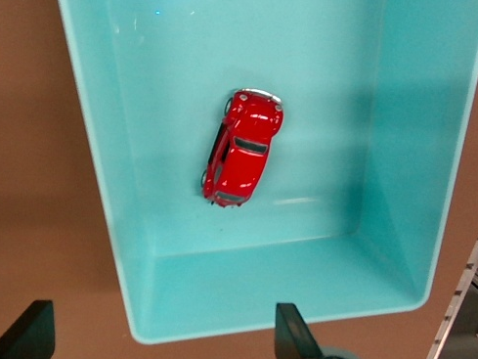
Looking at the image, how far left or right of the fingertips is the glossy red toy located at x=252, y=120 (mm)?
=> Right by 61 millimetres
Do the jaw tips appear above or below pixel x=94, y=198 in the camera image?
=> Below
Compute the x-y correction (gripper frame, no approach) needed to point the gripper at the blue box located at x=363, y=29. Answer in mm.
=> Right by 153 millimetres, then up by 160 millimetres
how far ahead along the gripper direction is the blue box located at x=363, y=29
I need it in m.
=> Around 0.164 metres
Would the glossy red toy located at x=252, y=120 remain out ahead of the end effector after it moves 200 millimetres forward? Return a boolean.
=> False
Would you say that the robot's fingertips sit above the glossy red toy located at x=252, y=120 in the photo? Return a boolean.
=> False
